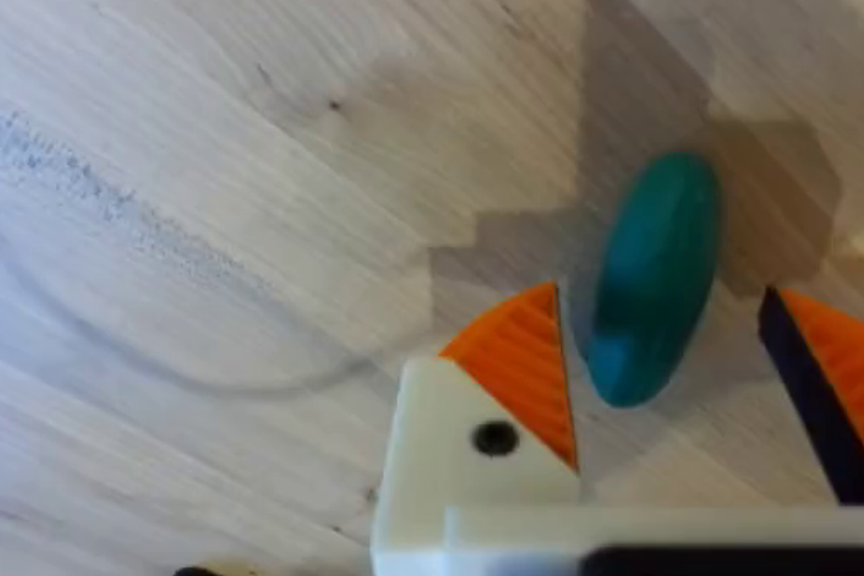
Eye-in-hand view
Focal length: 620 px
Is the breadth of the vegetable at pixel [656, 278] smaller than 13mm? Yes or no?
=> No
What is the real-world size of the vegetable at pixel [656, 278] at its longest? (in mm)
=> It's about 82mm long.
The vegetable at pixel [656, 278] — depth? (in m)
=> 0.170m.
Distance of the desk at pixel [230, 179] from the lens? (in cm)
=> It's 18.7cm away.
